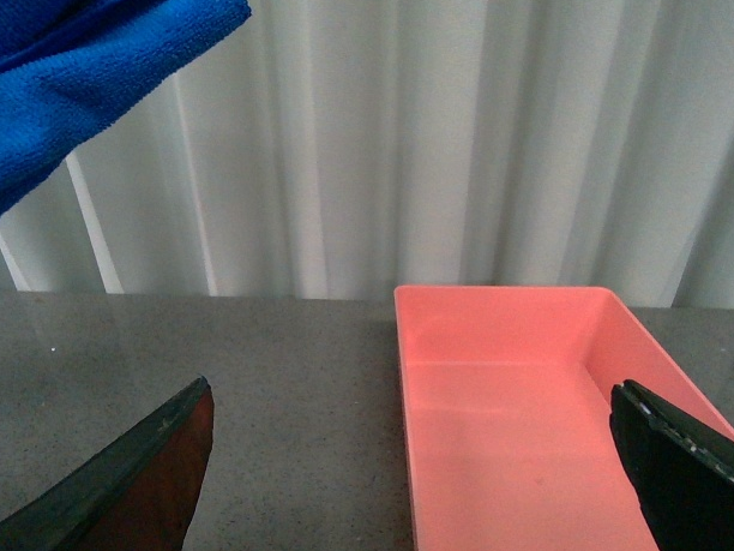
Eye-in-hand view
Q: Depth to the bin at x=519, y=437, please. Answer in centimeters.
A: 47.4 centimetres
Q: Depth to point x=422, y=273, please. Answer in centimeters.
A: 70.1 centimetres
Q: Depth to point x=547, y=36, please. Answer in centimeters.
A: 55.3 centimetres
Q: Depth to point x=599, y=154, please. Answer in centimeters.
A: 60.9 centimetres
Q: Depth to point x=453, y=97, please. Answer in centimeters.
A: 57.6 centimetres
